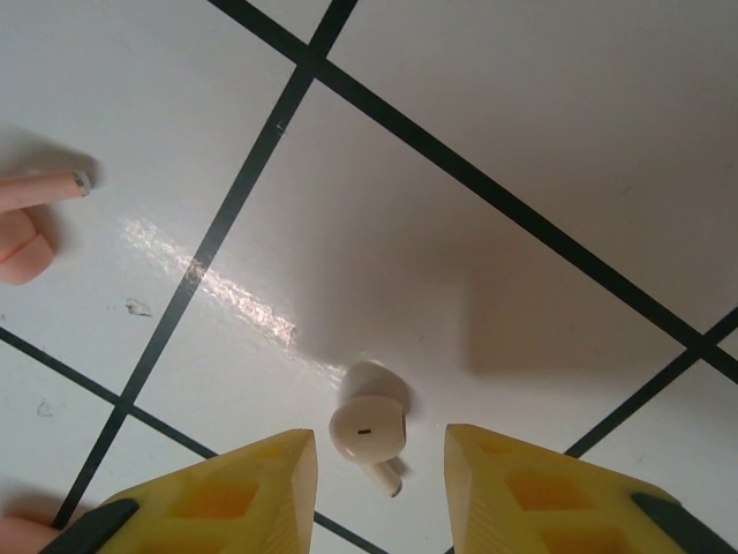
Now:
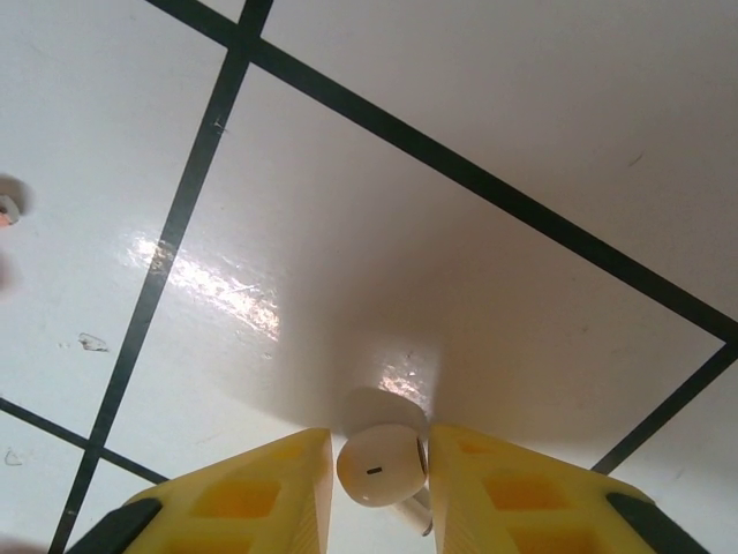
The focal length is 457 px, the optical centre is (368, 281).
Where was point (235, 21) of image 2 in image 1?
[306, 43]
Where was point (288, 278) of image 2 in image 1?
[323, 264]
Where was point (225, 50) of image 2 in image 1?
[294, 65]
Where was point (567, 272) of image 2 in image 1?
[561, 278]
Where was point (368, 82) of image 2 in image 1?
[411, 104]
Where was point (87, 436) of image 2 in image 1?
[118, 393]
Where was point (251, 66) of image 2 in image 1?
[315, 81]
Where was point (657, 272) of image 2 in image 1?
[635, 284]
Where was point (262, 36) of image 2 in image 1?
[327, 57]
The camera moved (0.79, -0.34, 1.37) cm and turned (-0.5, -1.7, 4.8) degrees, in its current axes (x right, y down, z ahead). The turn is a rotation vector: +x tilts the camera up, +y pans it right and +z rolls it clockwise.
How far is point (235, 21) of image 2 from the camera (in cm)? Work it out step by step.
In image 1: (306, 43)
Lens distortion: small
With the camera's turn undone = (306, 43) rotated by (0.5, 1.7, -4.8) degrees = (300, 44)
Shift in x = 300 - 235 = 65 px
Pixels from centre = 300 - 368 = -68 px
Depth = (focal length * move right - pixels from centre * move ahead) / shift = (457 * 0.79 - (-68) * 1.37) / 65 = (361.03 - (-93.16)) / 65 = 454.19 / 65 = 7.0 cm
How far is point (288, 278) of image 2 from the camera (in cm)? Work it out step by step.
In image 1: (323, 264)
Lens distortion: small
With the camera's turn undone = (323, 264) rotated by (0.5, 1.7, -4.8) degrees = (335, 263)
Shift in x = 335 - 288 = 47 px
Pixels from centre = 335 - 368 = -33 px
Depth = (focal length * move right - pixels from centre * move ahead) / shift = (457 * 0.79 - (-33) * 1.37) / 47 = (361.03 - (-45.21)) / 47 = 406.24 / 47 = 8.6 cm
